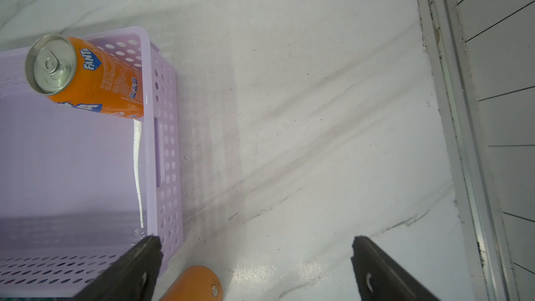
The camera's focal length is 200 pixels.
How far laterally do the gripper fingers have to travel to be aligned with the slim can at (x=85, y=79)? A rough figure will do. Roughly 17 cm to the left.
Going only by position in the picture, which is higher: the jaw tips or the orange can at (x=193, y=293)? The jaw tips are higher in the picture.
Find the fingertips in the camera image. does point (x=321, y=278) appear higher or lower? In the camera image, point (x=321, y=278) appears lower than the fingertips.
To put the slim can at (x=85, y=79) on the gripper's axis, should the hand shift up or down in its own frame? In the gripper frame, the vertical direction toward the slim can at (x=85, y=79) is up.
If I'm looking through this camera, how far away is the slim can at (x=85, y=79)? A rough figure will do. I'd estimate 19 cm.
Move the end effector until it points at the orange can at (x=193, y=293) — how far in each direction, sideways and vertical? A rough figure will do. You'd go 7 cm to the left and 15 cm down.
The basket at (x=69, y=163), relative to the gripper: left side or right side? Confirmed: left.
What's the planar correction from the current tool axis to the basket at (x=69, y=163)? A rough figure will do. Aligning the claw with the basket at (x=69, y=163) in the tool frame takes 29 cm to the left and 9 cm down.
